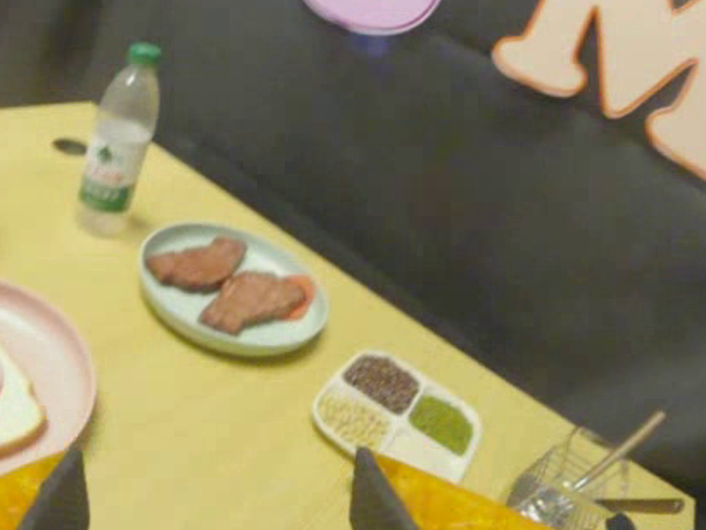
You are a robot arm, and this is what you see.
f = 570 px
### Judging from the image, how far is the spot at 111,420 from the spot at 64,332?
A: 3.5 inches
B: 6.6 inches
A

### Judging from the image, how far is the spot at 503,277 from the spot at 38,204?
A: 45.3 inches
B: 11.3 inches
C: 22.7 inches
C

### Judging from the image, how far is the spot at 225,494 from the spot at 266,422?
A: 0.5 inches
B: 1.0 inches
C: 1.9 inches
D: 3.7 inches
D

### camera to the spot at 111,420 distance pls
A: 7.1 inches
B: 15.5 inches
B

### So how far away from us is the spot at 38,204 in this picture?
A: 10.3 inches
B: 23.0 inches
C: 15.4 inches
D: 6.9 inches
B

